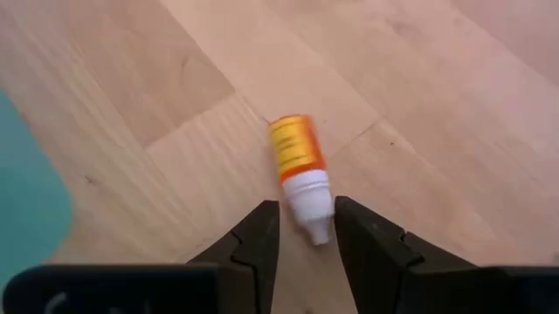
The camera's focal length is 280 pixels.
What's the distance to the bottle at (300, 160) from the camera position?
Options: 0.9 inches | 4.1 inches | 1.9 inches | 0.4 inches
4.1 inches
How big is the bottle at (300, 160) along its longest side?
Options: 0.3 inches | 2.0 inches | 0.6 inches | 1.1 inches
2.0 inches
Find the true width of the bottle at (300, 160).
0.7 inches
